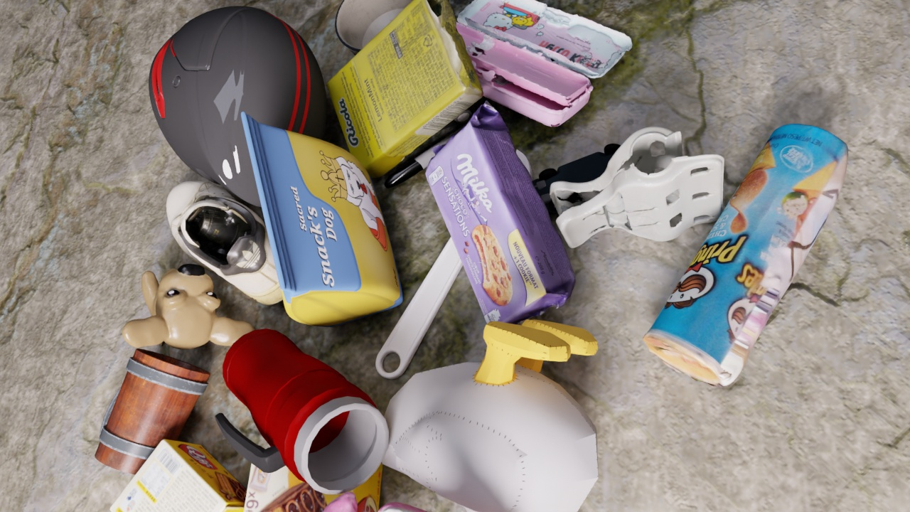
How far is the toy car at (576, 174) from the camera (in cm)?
64.9
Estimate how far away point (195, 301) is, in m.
0.66
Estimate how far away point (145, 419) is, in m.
0.65
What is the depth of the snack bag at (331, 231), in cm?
60.5
